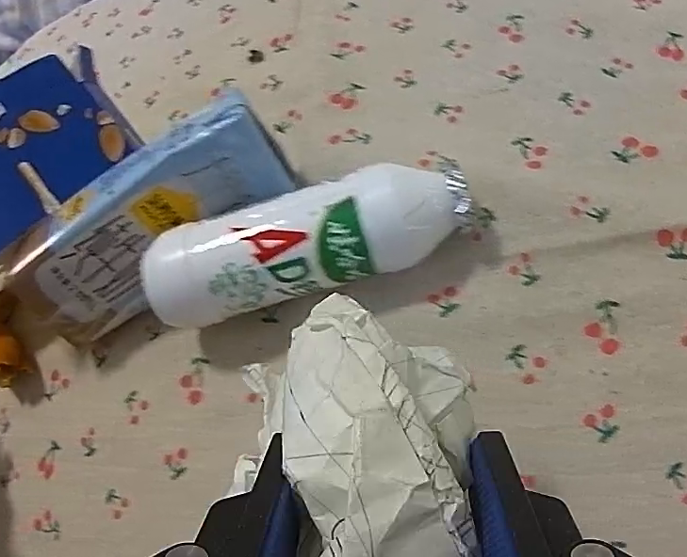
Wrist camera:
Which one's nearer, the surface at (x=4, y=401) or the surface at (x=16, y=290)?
the surface at (x=16, y=290)

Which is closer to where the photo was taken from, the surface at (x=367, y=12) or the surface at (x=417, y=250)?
the surface at (x=417, y=250)

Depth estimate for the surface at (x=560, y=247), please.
about 19.5 cm

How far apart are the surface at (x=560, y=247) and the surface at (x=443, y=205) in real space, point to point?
about 4.6 cm

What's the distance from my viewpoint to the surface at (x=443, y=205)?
about 18.8 cm

